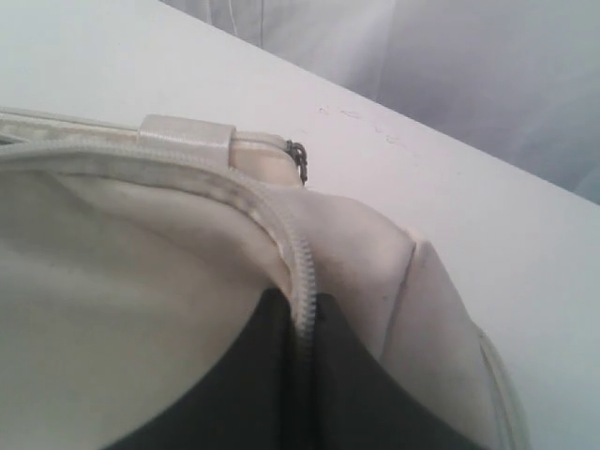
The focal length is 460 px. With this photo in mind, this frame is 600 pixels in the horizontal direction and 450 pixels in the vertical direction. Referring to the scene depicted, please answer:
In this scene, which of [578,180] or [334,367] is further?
[578,180]

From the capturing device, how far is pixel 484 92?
0.46 metres

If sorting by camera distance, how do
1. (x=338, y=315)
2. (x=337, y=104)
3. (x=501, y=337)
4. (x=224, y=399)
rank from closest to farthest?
(x=224, y=399), (x=338, y=315), (x=501, y=337), (x=337, y=104)

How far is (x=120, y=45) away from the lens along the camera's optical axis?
472mm

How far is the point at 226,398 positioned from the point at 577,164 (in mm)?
510

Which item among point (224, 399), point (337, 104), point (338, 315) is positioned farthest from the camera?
point (337, 104)

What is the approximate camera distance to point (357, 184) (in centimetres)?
39.3

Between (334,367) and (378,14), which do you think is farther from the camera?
(378,14)

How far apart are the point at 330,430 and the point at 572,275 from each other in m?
0.36

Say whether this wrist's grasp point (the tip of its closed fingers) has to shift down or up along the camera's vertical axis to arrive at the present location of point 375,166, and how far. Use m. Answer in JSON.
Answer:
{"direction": "up", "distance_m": 0.066}

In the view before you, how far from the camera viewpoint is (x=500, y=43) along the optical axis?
41.5cm

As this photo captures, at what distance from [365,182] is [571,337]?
0.19 m

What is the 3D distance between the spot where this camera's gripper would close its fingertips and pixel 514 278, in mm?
292

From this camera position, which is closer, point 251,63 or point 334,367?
point 334,367

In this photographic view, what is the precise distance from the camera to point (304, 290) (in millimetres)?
112

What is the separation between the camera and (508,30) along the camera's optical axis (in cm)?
40.3

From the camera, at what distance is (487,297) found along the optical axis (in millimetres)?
348

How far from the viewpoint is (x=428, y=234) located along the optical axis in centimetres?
37.2

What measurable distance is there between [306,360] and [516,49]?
15.81 inches

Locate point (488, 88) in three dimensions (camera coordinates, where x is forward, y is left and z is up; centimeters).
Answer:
(45.3, -18.5, 11.4)

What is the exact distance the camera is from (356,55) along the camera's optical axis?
0.50m

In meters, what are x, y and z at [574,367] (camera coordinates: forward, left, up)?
(0.324, -0.191, -0.112)

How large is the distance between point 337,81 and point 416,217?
22.1 centimetres

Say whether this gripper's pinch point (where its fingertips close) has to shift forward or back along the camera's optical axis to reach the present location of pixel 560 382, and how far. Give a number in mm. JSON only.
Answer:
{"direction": "forward", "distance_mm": 198}

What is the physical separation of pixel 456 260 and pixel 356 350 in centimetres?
29.6

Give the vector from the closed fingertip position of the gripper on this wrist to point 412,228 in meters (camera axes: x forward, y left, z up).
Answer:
(0.251, -0.092, 0.013)

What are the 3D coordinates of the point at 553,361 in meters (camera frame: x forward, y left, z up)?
(0.325, -0.178, -0.109)
